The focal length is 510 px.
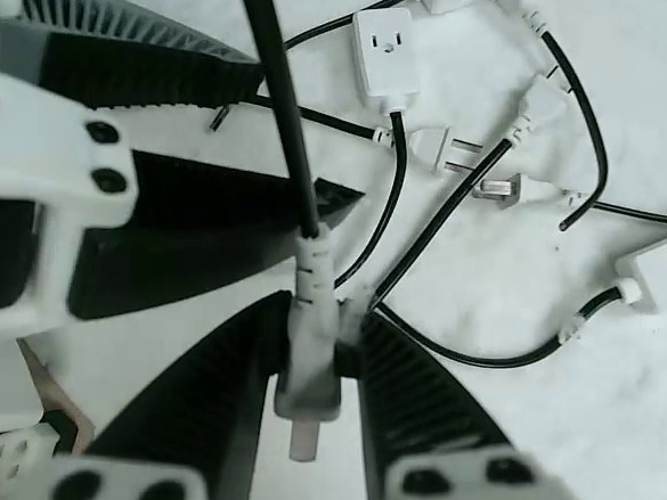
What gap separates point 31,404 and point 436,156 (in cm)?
20.9

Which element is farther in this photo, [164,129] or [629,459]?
[164,129]

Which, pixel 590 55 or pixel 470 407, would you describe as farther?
pixel 590 55

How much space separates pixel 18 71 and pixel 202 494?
0.091m

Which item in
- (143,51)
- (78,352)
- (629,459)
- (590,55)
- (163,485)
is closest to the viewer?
(163,485)

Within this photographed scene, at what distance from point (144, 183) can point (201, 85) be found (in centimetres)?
5.0

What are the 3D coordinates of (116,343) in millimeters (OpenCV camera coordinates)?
(-101, 44, 243)

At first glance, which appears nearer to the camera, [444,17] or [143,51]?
[143,51]

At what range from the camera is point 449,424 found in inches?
3.50

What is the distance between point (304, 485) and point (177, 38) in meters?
0.181

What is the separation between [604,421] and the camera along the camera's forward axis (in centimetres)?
22.1

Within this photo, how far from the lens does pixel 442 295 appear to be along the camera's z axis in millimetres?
239

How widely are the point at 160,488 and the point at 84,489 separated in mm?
10

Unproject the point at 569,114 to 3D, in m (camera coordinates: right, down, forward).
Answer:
(0.120, -0.069, 0.261)

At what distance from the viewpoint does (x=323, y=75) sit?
0.277m

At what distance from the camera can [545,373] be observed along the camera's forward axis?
0.228 metres

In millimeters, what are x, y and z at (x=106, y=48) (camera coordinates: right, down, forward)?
(-50, -44, 114)

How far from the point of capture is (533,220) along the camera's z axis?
24.7 cm

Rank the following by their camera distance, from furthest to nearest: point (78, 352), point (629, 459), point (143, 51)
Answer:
point (78, 352)
point (629, 459)
point (143, 51)

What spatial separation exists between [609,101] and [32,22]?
258 millimetres

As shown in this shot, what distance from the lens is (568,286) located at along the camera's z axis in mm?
237

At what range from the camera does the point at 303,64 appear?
0.917 ft

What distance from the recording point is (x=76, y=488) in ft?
0.237
